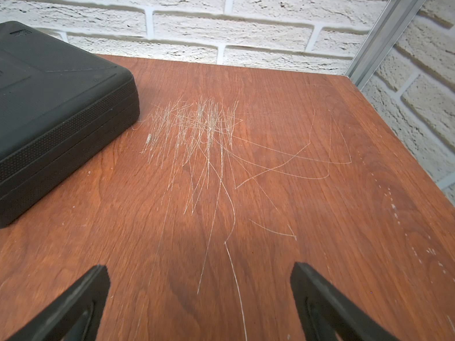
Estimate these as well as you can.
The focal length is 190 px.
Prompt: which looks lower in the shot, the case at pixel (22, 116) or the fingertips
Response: the fingertips

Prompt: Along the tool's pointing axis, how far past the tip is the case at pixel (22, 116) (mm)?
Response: 93 mm

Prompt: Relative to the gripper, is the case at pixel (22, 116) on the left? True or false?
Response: true

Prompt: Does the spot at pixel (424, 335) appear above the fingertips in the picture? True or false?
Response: false

